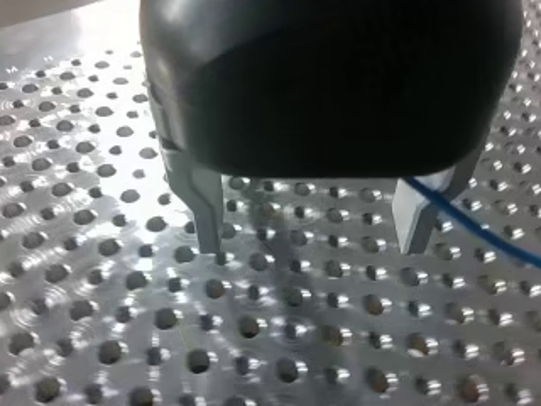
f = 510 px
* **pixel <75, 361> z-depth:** 0.159 m
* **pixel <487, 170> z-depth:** 0.235 m
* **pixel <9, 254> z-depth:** 0.188 m
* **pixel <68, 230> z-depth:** 0.197 m
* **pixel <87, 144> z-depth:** 0.236 m
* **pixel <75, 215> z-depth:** 0.203 m
